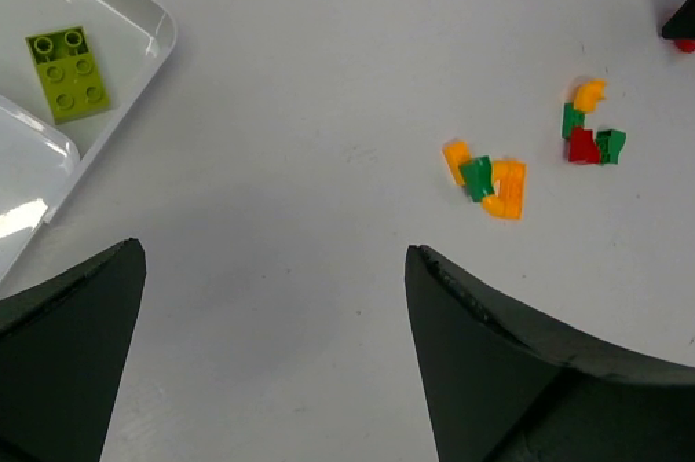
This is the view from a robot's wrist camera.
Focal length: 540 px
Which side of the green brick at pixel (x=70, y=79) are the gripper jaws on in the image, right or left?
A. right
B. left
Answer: A.
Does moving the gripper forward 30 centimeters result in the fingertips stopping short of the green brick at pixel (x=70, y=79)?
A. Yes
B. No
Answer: B.
